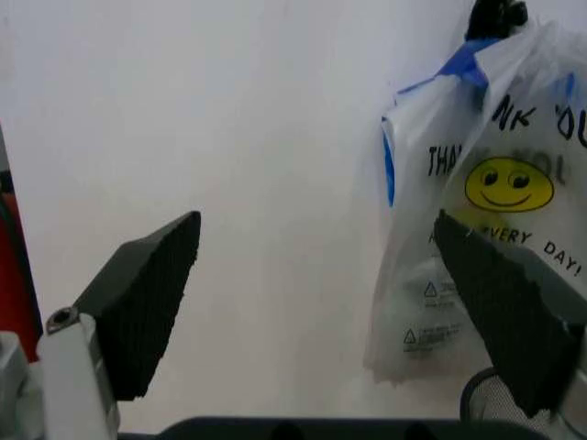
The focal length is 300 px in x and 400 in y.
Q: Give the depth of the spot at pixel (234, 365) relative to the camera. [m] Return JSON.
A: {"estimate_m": 0.554}
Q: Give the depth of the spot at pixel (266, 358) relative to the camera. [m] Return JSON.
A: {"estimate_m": 0.546}
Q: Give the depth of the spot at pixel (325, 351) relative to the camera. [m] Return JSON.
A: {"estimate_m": 0.535}
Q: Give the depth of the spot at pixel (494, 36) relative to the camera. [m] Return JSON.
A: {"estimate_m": 0.396}
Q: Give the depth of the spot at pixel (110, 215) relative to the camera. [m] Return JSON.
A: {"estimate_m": 0.519}
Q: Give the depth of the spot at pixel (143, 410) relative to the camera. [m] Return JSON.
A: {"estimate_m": 0.589}
